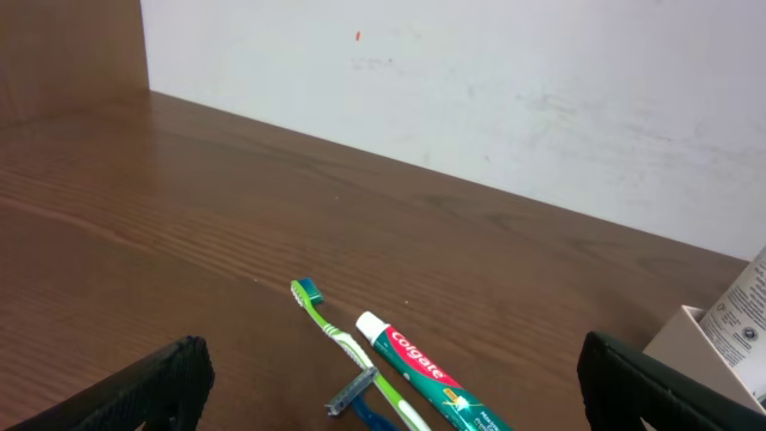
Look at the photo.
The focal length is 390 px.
how far do my fingers have to go to hit the toothpaste tube near (467, 413), each way
(in cm) A rough figure will do. Say it as you would aloud. Right five centimetres, then down sixteen centimetres, then forward ten centimetres.
For the next grasp on the green toothbrush, shift left or shift right? Left.
How far should the end effector advance along its axis to be level with the green toothbrush, in cm? A rough figure will do. Say it as you would aloud. Nineteen centimetres.
